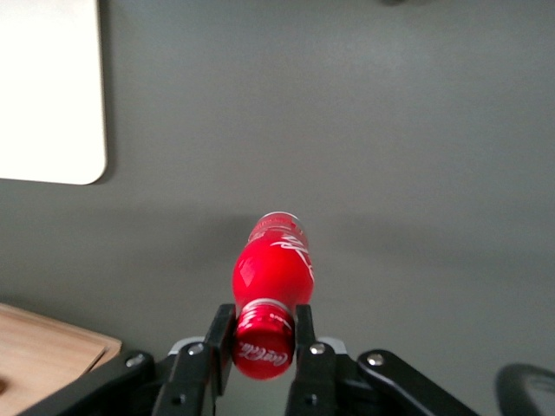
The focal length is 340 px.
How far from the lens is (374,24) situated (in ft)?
1.26

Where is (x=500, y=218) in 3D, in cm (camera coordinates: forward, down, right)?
(44.1, 1.4, 29.2)

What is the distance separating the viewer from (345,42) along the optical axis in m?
0.39

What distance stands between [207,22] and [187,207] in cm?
22.6

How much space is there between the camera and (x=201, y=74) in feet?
1.31

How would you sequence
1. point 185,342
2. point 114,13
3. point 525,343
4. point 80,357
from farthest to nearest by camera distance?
point 525,343, point 80,357, point 114,13, point 185,342

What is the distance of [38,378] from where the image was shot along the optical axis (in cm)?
39.6

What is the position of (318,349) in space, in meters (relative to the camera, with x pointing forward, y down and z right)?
(0.106, 0.045, 0.012)

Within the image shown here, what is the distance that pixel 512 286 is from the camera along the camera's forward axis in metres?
0.46

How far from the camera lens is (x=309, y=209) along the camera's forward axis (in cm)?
44.1

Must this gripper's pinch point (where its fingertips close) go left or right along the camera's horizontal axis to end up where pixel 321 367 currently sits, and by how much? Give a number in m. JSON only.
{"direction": "right", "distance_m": 0.021}

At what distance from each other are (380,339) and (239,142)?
34.5 cm

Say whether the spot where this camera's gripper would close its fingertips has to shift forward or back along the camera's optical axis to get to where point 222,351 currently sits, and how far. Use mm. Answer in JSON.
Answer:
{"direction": "back", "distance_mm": 30}

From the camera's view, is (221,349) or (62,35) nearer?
(221,349)

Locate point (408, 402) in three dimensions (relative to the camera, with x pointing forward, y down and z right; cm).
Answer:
(8.3, 4.9, 3.2)

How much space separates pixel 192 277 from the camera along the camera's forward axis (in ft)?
1.53

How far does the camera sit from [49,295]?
47.8cm

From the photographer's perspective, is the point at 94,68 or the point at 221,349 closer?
the point at 221,349

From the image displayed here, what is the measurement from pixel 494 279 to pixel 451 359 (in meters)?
0.14

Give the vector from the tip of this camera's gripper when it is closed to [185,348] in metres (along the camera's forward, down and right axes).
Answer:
(-0.045, -0.007, -0.022)

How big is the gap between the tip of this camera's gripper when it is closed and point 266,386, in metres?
0.42

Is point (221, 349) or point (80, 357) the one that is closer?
point (221, 349)

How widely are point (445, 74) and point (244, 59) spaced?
0.24 meters

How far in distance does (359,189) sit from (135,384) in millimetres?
372

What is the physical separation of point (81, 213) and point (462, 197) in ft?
1.66

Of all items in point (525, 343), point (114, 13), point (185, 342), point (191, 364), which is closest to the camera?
point (191, 364)

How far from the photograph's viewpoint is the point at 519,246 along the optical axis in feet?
1.48
